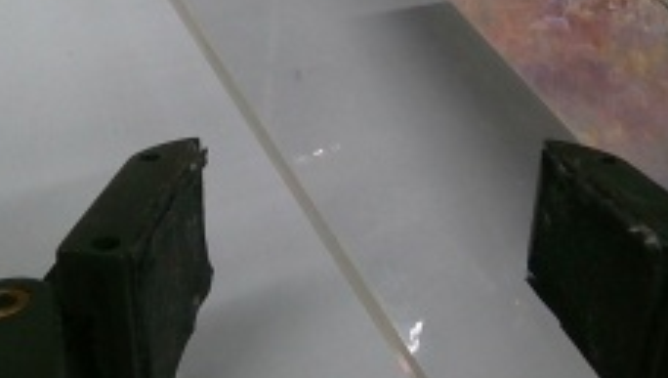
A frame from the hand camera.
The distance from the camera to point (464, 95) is 19.3 centimeters.
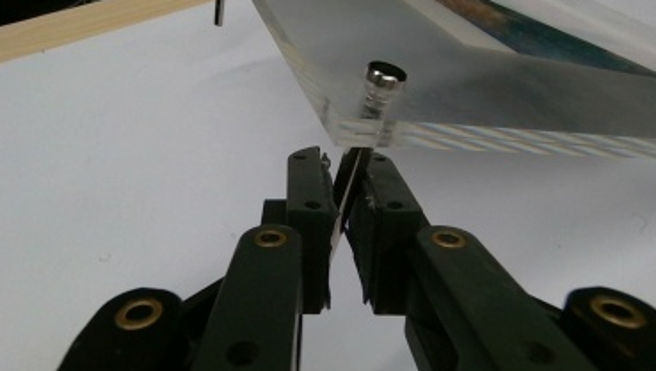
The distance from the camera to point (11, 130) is 23.4 centimeters.
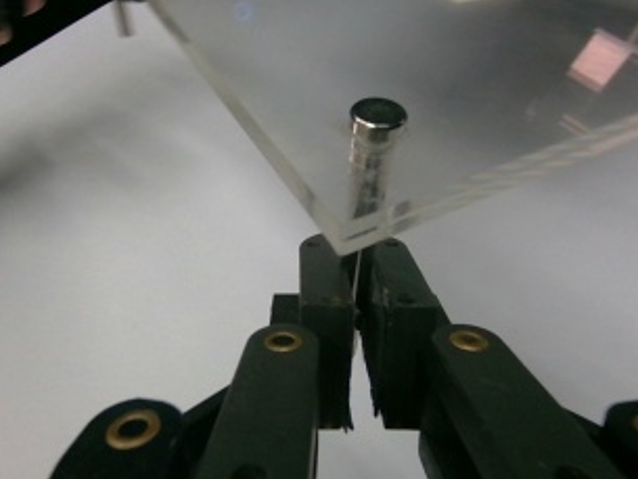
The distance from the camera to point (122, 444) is 5.3 centimeters.
